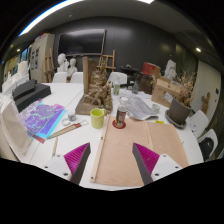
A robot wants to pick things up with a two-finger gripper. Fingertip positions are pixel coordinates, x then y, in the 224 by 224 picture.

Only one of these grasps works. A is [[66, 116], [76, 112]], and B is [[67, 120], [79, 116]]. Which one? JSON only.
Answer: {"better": "A", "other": "slips"}

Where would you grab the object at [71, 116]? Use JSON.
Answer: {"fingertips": [[66, 117], [76, 113]]}

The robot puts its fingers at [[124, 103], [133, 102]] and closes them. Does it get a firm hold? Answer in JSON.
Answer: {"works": false, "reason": "finger_hits_object"}

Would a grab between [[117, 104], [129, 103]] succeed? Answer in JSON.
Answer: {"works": true}

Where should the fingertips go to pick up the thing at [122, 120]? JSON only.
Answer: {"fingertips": [[118, 104], [129, 104]]}

